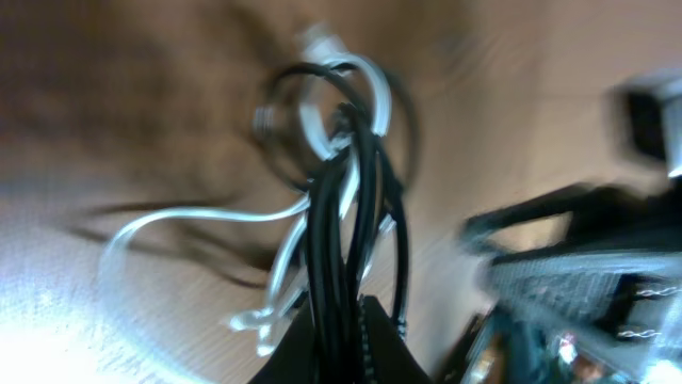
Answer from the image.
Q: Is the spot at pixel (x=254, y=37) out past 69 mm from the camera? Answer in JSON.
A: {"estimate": true}
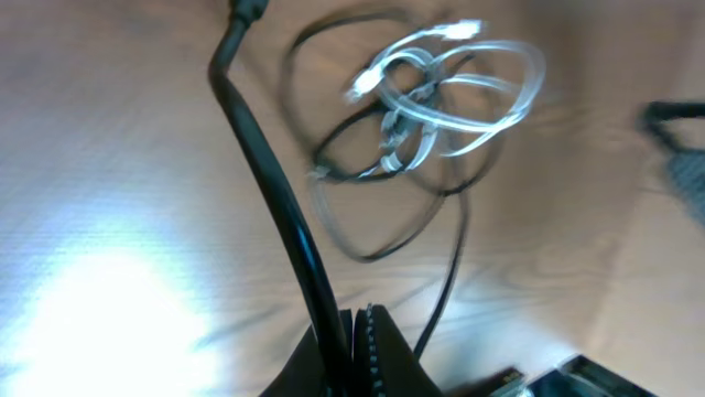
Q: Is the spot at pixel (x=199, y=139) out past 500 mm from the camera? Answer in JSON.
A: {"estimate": false}
